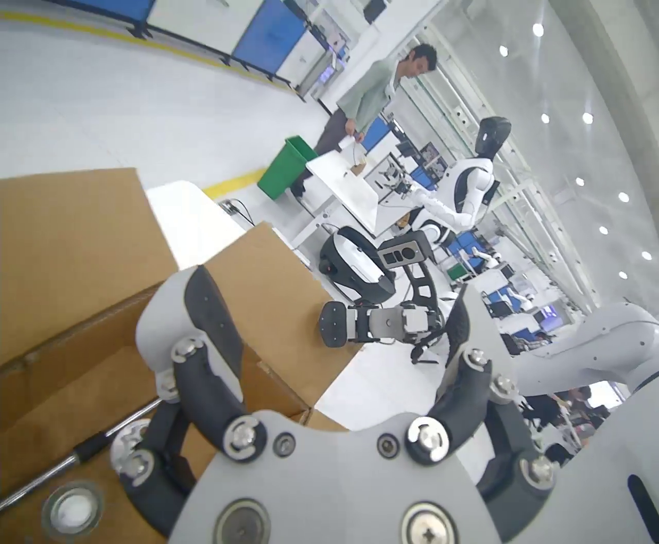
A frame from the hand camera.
[request] the point at (461, 48) vs the point at (340, 165), which is further away
[reply] the point at (461, 48)
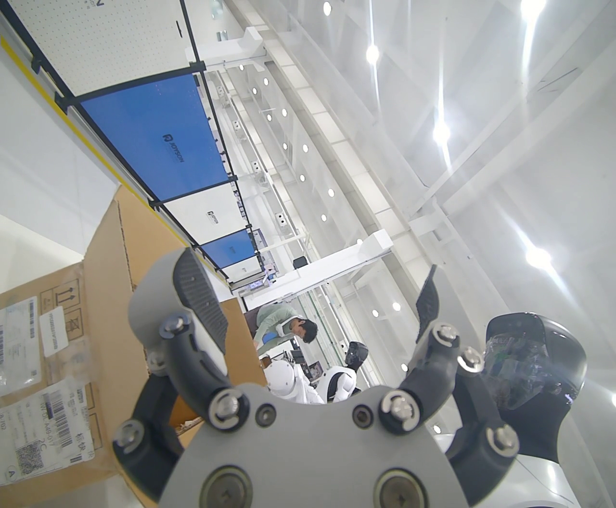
[request] the point at (179, 320) vs the point at (469, 218), which is further away
[reply] the point at (469, 218)
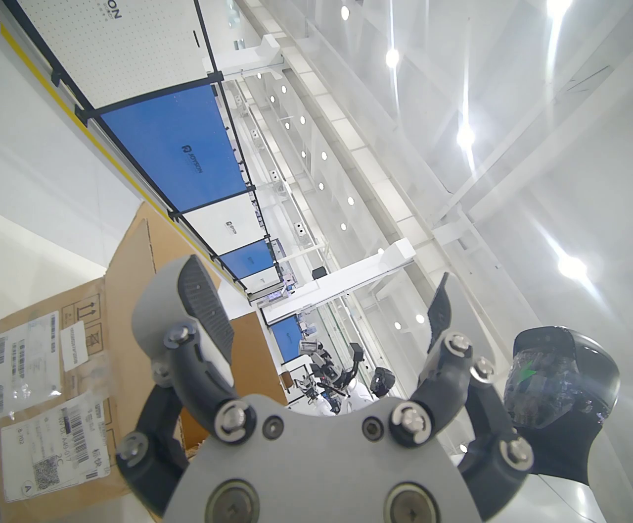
[request] the point at (487, 35) vs the point at (96, 206), which is further away
[reply] the point at (487, 35)
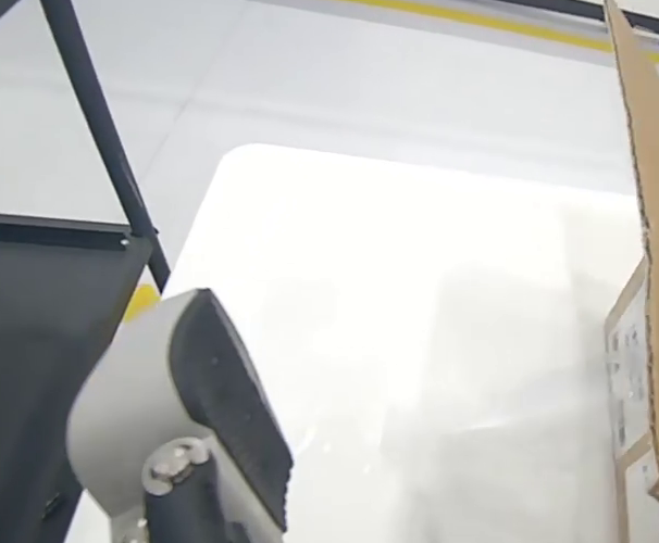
[request] the point at (51, 108) vs the point at (484, 32), which is further away
[reply] the point at (484, 32)
